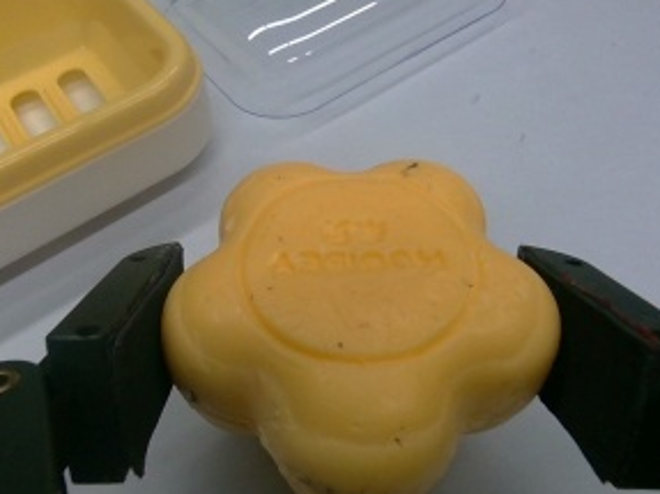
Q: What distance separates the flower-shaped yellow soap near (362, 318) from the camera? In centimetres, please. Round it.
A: 7 centimetres.
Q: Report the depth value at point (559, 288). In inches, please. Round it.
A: 3 inches.
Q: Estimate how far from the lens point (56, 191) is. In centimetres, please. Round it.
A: 12 centimetres.
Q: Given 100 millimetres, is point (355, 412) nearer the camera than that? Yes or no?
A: Yes.
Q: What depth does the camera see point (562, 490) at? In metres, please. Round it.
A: 0.11 metres.
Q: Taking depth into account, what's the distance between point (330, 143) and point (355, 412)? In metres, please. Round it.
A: 0.12 metres.
